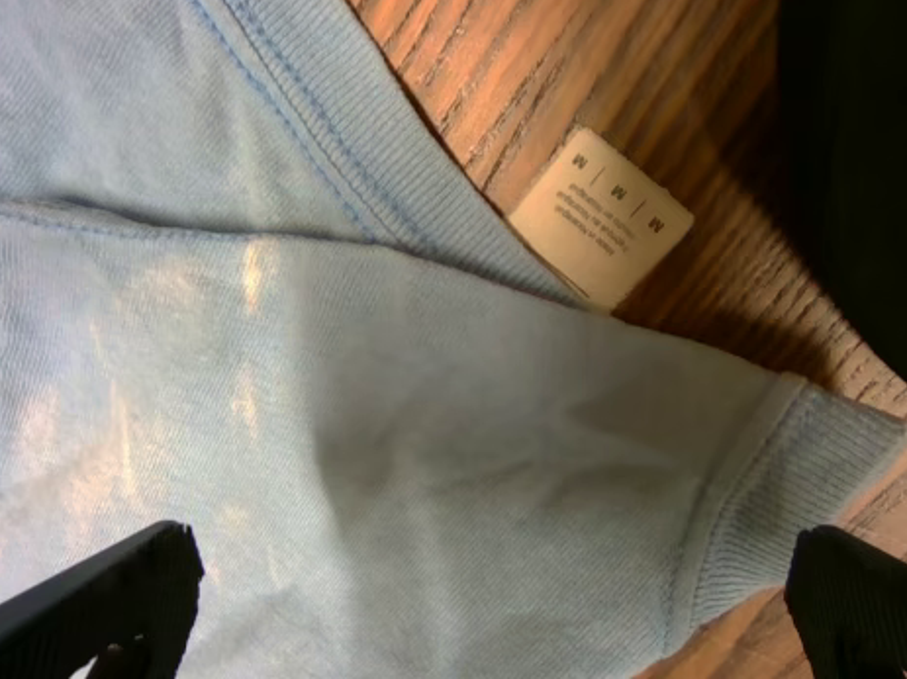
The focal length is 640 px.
Does the white label measure wider than 1.4 centimetres across? -> Yes.
Find the distance between the white label at pixel (x=602, y=222) and the cloth at pixel (x=228, y=329). (Unit: centimetres) No need to be exact. Write numbers in words. -> Eight centimetres.
